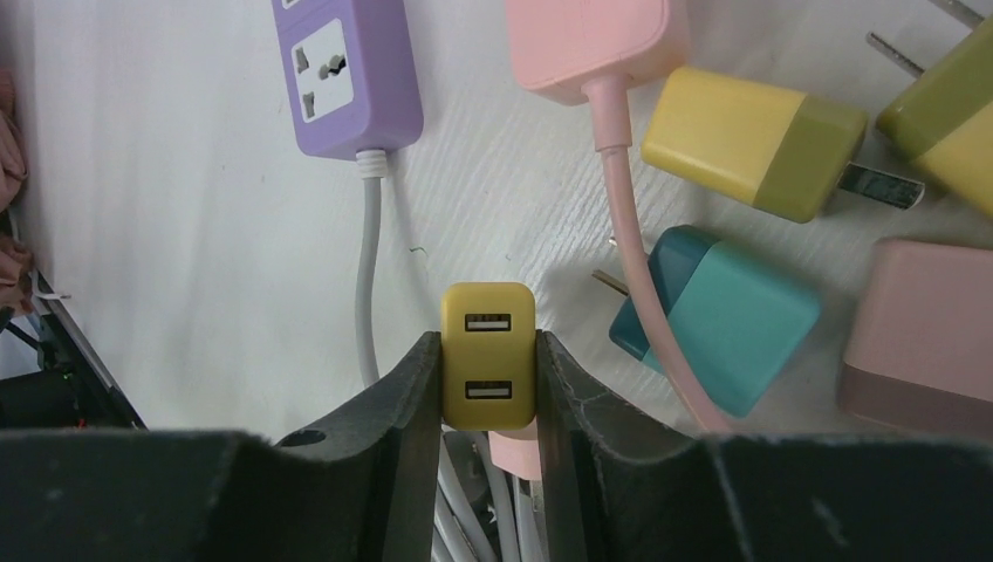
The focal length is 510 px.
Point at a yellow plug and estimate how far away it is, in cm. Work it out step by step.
Pixel: (487, 309)
Endpoints: (488, 283), (488, 430)
Size in pixels = 430 - 283 = 147 px
Physical size: about 3.9 cm
Depth = focal length * physical size / size in pixels = 510 * 3.9 / 147 = 13.5 cm
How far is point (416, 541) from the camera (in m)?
0.093
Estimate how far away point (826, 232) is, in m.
0.143
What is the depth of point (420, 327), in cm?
23.7
